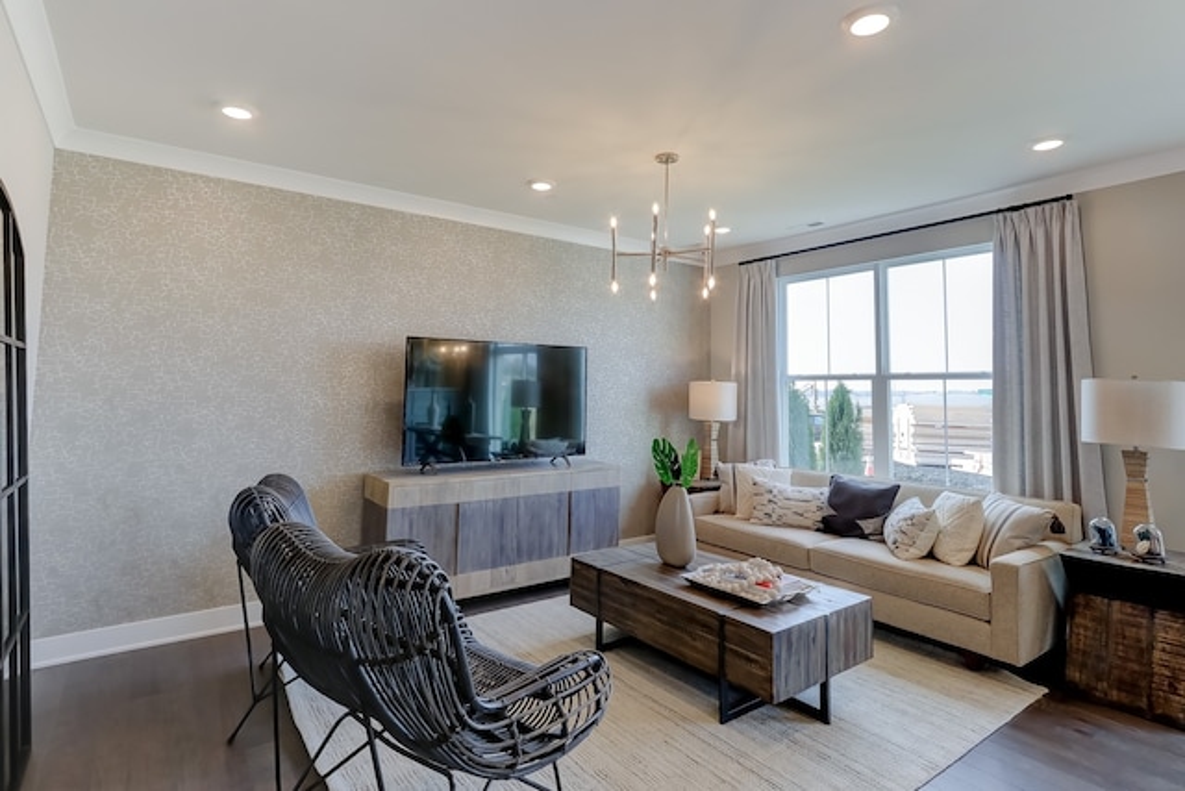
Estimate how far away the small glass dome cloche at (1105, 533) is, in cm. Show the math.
Opposite edges: (1103, 517), (1103, 554)
Actual size ≈ 19.2 cm
Size in pixels = 554 - 517 = 37 px
Focal length ≈ 590 px
Distance from the camera = focal length × actual size / size in pixels = 590 × 19.2 / 37 = 306.2 cm
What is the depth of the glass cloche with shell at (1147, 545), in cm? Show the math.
Opposite edges: (1149, 522), (1149, 562)
Actual size ≈ 19.1 cm
Size in pixels = 562 - 522 = 40 px
Distance from the camera = focal length × actual size / size in pixels = 590 × 19.1 / 40 = 281.7 cm
